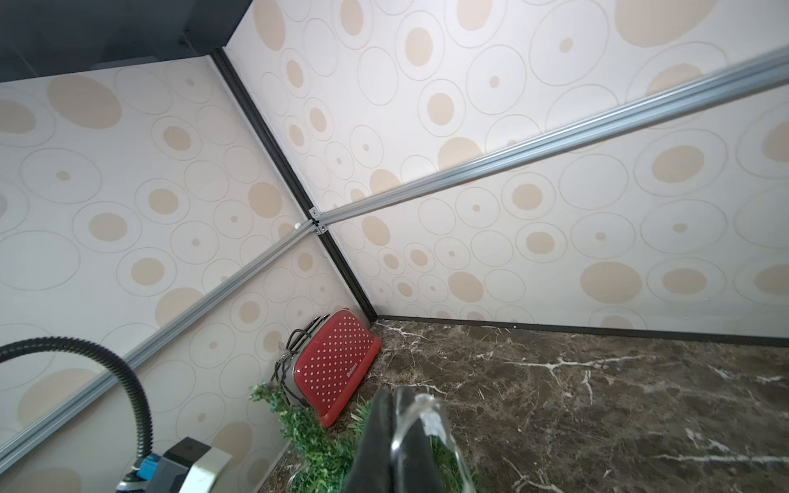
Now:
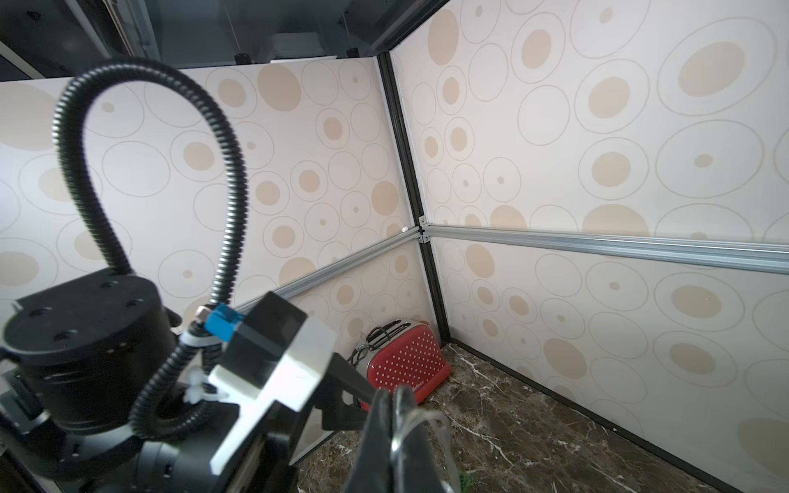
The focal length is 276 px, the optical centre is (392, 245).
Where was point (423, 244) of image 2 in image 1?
[322, 235]
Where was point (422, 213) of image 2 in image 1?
[311, 205]
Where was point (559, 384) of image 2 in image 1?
[469, 312]
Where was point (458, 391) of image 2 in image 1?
[392, 357]
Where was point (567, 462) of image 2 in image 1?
[486, 368]
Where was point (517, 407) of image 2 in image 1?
[441, 346]
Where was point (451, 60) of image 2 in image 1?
[285, 43]
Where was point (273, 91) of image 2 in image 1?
[78, 107]
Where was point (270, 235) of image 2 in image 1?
[127, 275]
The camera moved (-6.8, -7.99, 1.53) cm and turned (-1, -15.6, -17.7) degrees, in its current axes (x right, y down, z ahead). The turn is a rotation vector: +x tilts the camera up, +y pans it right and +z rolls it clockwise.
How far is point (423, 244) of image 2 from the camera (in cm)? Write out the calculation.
Match in image 1: (322, 235)
Lens distortion: small
Without the rotation = (322, 235) rotated by (1, 15.6, 17.7) degrees = (404, 222)
Disparity in y = 222 - 244 = -22 px
Pixels from centre = 222 - 245 = -23 px
Depth = (focal length × move down - pixels from centre × move ahead) / disparity = (276 × (-7.99) - (-23) × 1.53) / (-22) = (-2205.24 - (-35.19)) / (-22) = -2170.05 / (-22) = 98.6 cm
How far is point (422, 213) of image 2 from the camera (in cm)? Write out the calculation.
Match in image 1: (311, 205)
Lens distortion: small
Without the rotation = (311, 205) rotated by (1, 15.6, 17.7) degrees = (403, 191)
Disparity in y = 191 - 213 = -22 px
Pixels from centre = 191 - 245 = -54 px
Depth = (focal length × move down - pixels from centre × move ahead) / disparity = (276 × (-7.99) - (-54) × 1.53) / (-22) = (-2205.24 - (-82.62)) / (-22) = -2122.62 / (-22) = 96.5 cm
